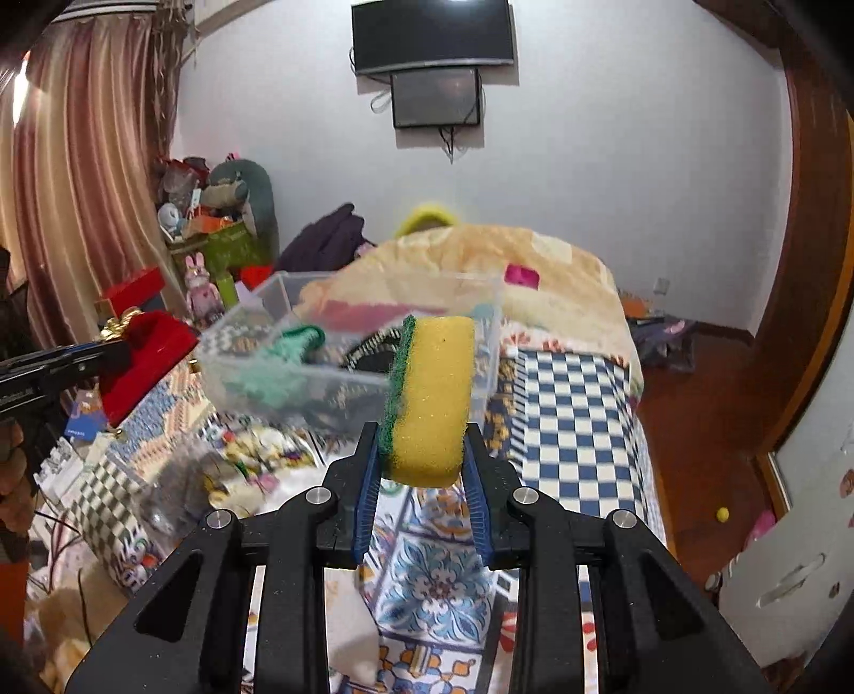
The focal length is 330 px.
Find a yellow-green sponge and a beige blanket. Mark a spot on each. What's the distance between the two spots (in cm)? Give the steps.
Yellow-green sponge: at (422, 427), depth ≈ 11.0 cm
Beige blanket: at (576, 305), depth ≈ 66.8 cm
Difference across the image ≈ 37.6 cm
Depth difference = 66.8 − 11.0 = 55.8 cm
Straight-line distance = √(difference across the image² + depth difference²) = √(37.6² + 55.8²) = 67.3 cm
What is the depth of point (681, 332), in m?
1.096
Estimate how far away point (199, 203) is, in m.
1.417
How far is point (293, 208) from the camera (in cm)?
164.0
